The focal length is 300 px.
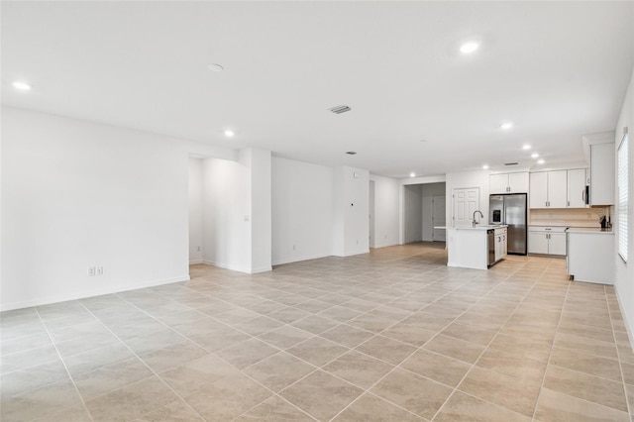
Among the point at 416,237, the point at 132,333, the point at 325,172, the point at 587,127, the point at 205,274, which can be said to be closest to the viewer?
the point at 132,333

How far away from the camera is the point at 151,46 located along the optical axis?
245cm

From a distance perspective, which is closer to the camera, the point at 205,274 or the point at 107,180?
the point at 107,180

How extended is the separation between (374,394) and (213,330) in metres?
1.95

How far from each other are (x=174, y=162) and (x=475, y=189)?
8.98 metres

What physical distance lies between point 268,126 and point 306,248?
430 centimetres

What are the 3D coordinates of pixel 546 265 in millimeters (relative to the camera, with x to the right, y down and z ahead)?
(5476, 1313, 7238)

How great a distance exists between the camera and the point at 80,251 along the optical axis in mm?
4508

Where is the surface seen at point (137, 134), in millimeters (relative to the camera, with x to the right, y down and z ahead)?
(-3033, -1295, 5113)

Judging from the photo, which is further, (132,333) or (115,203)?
(115,203)

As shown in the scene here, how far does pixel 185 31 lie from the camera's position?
225cm

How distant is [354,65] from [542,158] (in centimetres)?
706

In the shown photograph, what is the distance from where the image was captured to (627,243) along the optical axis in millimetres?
3424

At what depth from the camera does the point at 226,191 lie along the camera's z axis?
7039 mm

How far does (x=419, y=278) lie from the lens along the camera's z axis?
19.1ft

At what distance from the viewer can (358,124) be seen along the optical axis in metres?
4.66

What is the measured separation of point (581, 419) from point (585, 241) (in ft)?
16.5

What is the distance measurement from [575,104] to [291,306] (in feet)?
14.5

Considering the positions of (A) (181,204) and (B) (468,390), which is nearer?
(B) (468,390)

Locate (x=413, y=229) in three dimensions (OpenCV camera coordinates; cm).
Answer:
(415, 79, 1302)

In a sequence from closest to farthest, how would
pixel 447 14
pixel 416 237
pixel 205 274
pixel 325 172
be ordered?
pixel 447 14 < pixel 205 274 < pixel 325 172 < pixel 416 237

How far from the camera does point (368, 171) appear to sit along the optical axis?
9.88 meters

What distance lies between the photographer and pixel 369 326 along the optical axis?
341 centimetres
